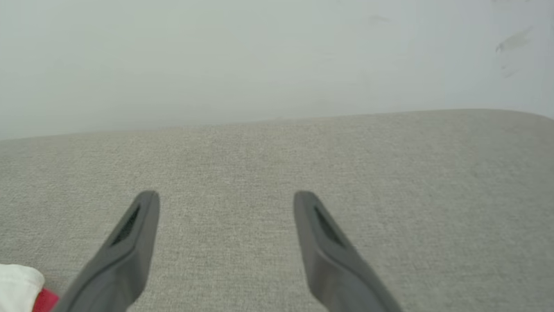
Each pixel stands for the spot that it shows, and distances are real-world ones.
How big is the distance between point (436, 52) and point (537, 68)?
163mm

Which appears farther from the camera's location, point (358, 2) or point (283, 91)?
point (283, 91)

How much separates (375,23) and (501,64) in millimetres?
213

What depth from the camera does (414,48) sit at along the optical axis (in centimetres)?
55.9

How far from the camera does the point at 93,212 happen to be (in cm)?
27.6

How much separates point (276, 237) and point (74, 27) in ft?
1.598

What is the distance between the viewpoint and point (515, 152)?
35.3 centimetres

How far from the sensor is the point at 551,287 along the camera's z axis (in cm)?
22.5

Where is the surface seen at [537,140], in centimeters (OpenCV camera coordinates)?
(25.9, -1.5, 37.7)

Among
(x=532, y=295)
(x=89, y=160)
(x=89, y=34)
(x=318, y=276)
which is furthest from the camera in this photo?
(x=89, y=34)

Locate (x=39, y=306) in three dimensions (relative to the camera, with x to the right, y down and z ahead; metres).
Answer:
(-0.152, 0.096, 0.188)

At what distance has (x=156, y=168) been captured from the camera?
331mm

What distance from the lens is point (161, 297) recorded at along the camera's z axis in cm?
20.8

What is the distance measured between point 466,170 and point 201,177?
0.239 meters

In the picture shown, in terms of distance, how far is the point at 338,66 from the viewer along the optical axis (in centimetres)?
56.8

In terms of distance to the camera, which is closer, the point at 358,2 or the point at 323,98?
the point at 358,2

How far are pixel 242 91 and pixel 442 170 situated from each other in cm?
34.9

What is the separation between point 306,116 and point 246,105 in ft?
0.348

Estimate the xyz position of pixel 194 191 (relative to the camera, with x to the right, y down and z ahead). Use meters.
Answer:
(-0.075, 0.032, 0.299)

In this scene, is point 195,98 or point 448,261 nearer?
point 448,261

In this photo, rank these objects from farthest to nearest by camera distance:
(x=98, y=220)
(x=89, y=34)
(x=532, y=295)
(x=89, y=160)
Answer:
(x=89, y=34), (x=89, y=160), (x=98, y=220), (x=532, y=295)

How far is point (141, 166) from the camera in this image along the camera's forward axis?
13.28 inches

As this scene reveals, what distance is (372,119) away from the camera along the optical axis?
1.399 ft
